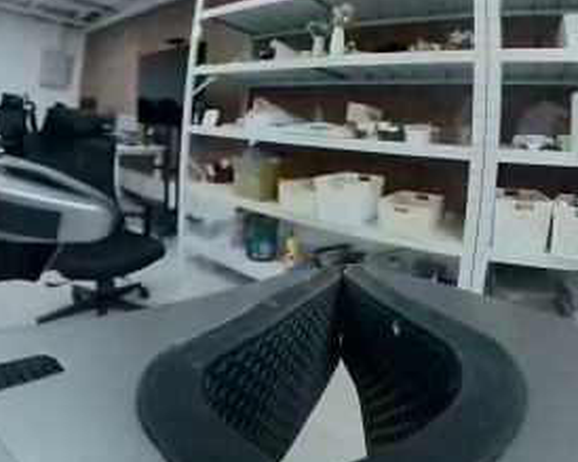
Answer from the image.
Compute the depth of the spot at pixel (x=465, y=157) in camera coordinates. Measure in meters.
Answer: 1.166 m.
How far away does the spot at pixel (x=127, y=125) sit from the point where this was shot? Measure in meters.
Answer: 3.338 m.
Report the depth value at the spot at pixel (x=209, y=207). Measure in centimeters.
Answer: 223.0 cm.
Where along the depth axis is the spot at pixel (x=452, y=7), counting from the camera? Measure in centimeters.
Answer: 135.3 cm.
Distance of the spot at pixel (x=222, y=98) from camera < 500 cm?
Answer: Yep.
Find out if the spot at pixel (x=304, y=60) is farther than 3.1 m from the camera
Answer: Nope.
